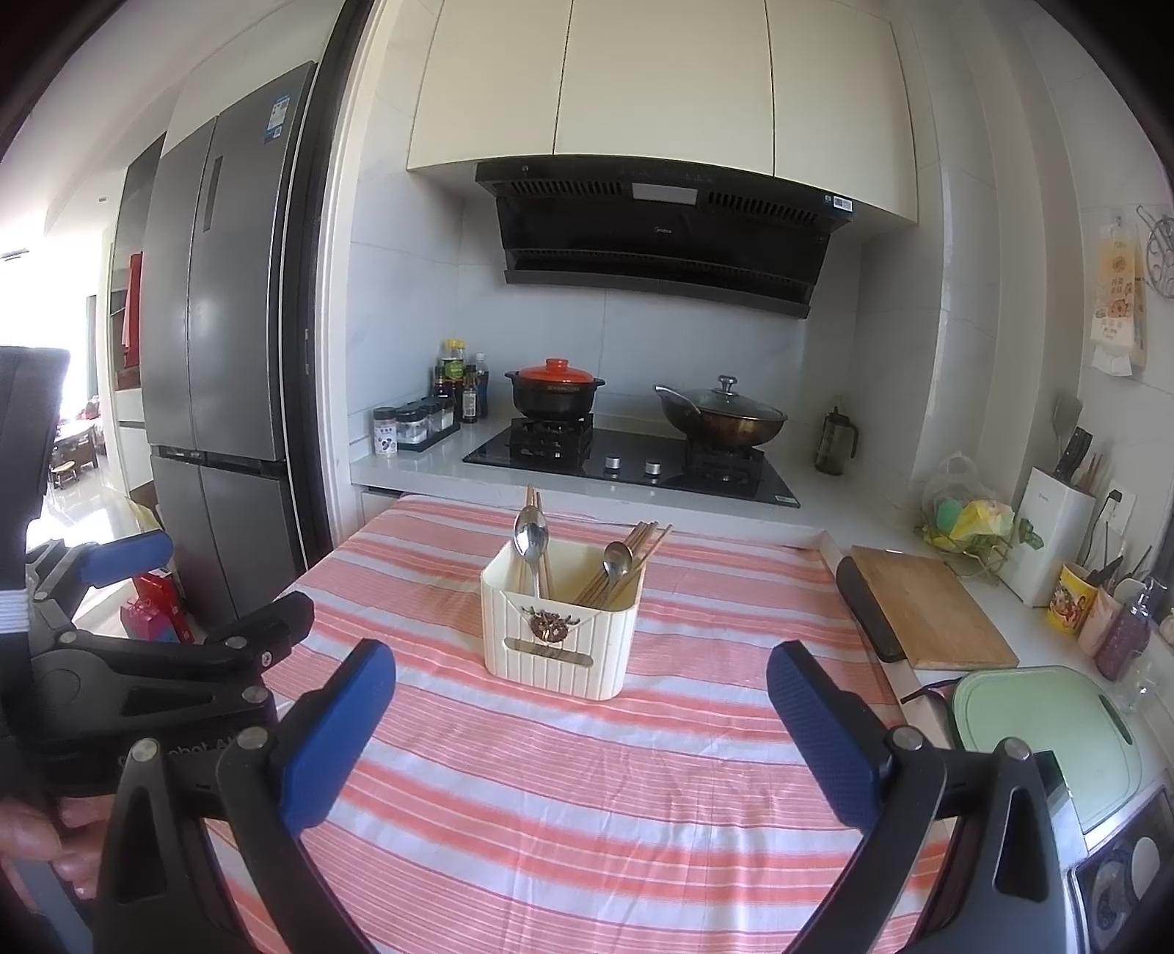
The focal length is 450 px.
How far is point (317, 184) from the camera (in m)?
0.622
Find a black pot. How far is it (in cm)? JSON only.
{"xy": [540, 398], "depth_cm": 105.2}
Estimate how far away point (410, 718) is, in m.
0.406
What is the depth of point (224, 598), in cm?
116.2
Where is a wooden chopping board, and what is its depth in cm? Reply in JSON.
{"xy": [939, 624], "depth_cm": 46.5}
